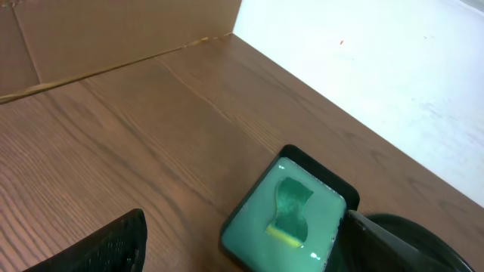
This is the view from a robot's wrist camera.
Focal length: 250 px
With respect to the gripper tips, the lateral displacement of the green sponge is 0.076m right.
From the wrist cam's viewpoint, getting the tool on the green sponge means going down.
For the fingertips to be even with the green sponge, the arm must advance 0.238m.
